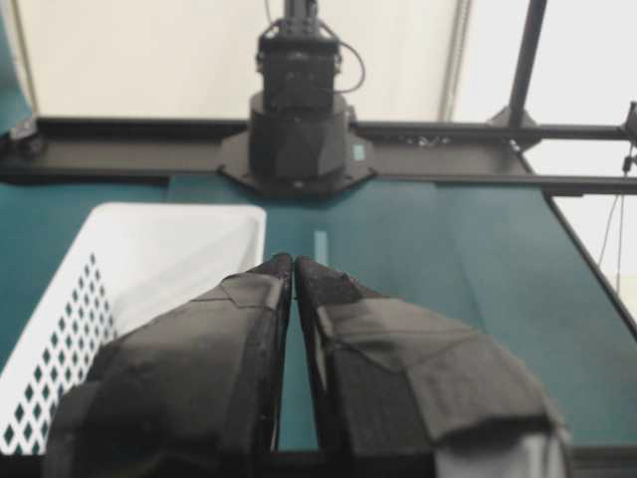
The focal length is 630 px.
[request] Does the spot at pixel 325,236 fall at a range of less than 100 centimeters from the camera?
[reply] yes
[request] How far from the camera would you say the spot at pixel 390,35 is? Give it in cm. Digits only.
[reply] 145.2
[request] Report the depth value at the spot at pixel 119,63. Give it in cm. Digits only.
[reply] 149.6
